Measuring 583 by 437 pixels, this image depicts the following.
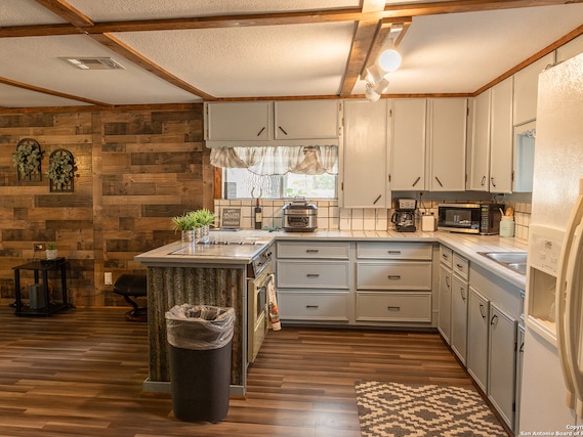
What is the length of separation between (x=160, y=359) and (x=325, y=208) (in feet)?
7.74

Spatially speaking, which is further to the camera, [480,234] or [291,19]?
[480,234]

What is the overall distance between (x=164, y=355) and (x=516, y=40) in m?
2.87

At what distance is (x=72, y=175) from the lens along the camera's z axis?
15.4 feet

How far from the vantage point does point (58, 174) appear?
4.66 m

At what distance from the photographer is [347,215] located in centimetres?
451

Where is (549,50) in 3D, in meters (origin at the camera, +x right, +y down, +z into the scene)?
(1.56, -1.01, 2.66)

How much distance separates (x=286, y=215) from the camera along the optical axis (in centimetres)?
421

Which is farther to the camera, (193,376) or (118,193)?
(118,193)

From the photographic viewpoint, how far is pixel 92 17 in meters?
2.18

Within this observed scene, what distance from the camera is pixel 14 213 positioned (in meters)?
4.78

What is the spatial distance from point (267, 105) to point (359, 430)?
9.69ft

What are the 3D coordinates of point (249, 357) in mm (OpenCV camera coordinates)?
(-283, 937, 2920)

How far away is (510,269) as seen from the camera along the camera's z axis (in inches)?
93.0

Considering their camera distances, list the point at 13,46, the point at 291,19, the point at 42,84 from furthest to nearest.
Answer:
the point at 42,84
the point at 13,46
the point at 291,19

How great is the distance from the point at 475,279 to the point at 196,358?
182 cm

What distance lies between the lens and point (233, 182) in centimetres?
468

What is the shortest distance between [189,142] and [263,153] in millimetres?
811

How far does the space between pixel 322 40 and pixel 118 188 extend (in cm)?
302

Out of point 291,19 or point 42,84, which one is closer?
point 291,19

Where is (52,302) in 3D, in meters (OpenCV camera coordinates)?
(-2.60, 0.91, 4.68)

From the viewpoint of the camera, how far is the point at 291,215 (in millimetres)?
4189

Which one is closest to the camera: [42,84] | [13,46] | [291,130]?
[13,46]
